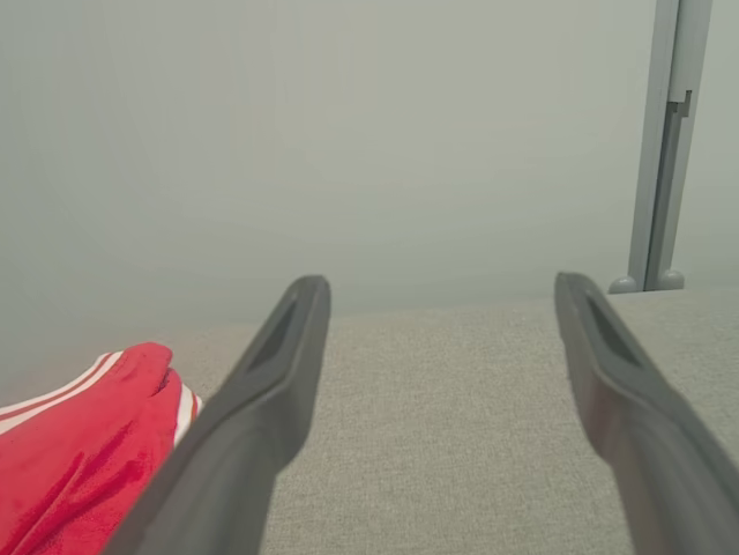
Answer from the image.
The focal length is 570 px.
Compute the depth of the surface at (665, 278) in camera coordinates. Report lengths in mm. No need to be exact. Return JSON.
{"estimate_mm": 792}
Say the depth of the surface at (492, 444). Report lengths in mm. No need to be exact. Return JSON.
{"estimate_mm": 333}
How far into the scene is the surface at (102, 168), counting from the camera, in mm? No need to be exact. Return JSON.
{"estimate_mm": 726}
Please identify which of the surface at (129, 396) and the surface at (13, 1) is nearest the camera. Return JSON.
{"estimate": "surface at (129, 396)"}
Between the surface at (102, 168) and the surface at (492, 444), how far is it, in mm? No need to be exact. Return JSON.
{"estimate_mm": 602}
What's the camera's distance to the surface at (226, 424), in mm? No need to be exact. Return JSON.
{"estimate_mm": 75}
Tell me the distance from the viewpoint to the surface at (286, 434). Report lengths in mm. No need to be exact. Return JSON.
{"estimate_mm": 82}
